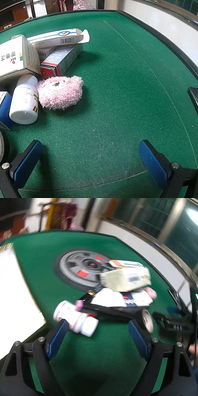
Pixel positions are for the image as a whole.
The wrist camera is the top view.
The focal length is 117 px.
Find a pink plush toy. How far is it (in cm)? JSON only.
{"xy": [60, 92], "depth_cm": 12.8}
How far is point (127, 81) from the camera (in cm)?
18.0
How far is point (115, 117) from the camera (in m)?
0.15
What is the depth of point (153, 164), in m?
0.08
